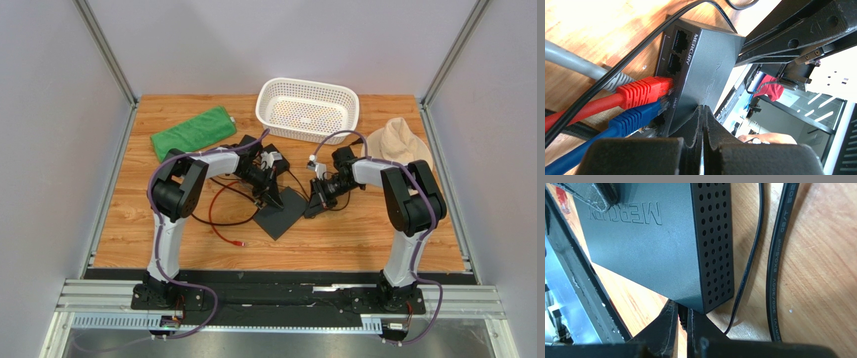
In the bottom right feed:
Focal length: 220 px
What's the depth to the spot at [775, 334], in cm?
About 11.2cm from the camera.

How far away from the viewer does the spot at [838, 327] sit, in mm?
I'd say 92mm.

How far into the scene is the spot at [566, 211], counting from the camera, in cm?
The spot at [566, 211] sits about 31.0cm away.

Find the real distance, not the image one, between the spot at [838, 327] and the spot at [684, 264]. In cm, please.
About 7.0cm, straight-line.

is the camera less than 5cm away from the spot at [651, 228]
no

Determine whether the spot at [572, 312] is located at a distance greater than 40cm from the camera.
yes

